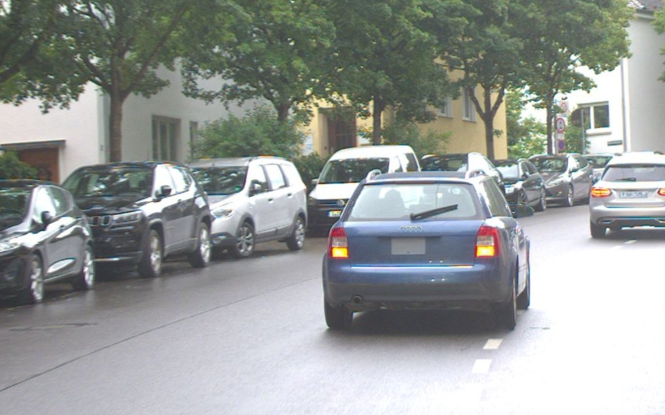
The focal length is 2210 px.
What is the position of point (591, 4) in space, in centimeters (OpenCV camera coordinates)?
(724, -562, 6148)

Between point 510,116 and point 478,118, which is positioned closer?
point 510,116

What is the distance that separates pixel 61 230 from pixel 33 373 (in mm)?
9874

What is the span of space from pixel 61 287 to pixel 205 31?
1698cm

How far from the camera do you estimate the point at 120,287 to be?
28104mm

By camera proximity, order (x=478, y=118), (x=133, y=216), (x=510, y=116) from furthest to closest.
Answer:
1. (x=478, y=118)
2. (x=510, y=116)
3. (x=133, y=216)

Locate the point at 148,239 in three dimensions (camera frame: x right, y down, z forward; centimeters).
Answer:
(-251, 44, 3019)

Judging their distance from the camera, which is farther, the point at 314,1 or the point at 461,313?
the point at 314,1

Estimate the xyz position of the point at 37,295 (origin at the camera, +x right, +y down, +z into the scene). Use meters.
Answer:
(-3.41, 1.01, 25.55)

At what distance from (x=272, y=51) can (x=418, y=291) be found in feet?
90.8

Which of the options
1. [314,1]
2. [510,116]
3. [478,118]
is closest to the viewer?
[314,1]

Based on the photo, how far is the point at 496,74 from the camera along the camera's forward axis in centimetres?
6693

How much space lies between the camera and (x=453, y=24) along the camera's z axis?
53001 mm

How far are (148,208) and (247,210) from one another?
597 cm

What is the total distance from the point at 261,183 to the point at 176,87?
5.74 m

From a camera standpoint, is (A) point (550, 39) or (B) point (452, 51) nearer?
(B) point (452, 51)

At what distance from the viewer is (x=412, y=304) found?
1863cm

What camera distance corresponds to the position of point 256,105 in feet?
180

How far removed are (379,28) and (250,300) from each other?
23418 mm

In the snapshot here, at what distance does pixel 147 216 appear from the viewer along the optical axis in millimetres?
30320

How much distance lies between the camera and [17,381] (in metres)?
15.6

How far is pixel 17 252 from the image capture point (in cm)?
2534

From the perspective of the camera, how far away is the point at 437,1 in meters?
48.9
